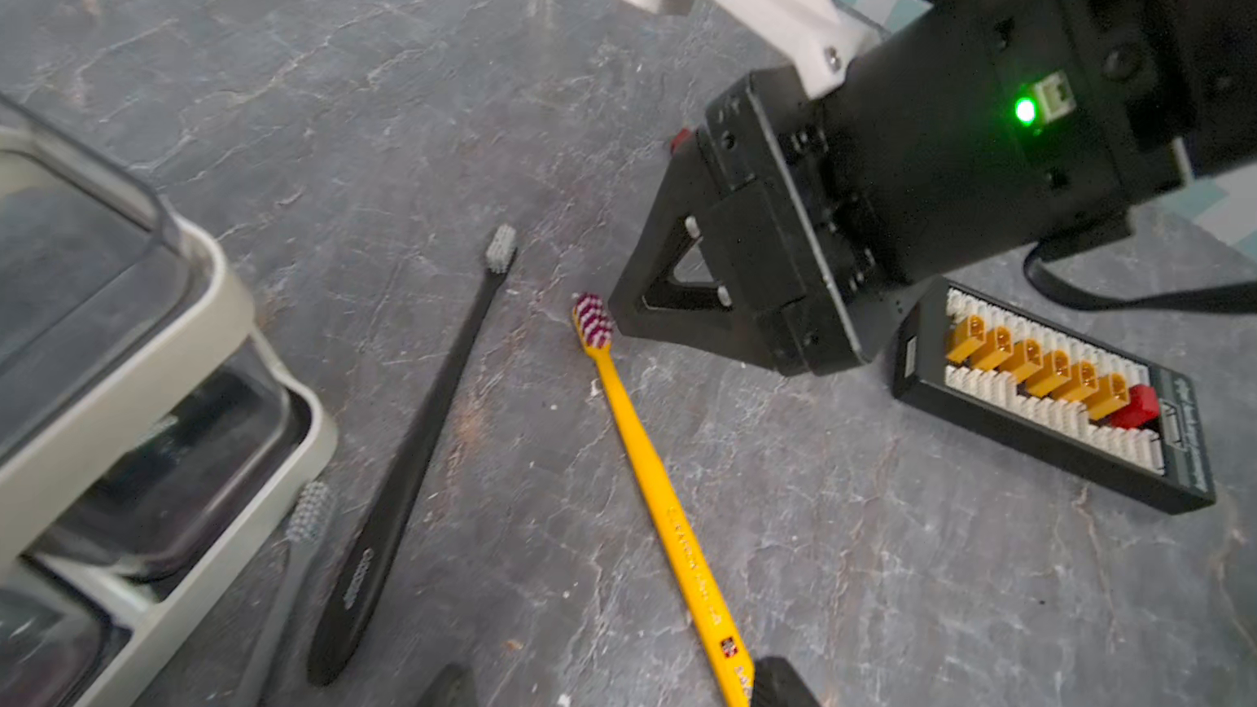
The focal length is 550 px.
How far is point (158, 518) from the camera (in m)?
0.170
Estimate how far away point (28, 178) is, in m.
0.132
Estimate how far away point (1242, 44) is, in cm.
9.4
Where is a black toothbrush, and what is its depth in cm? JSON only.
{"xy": [362, 574], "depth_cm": 18.8}
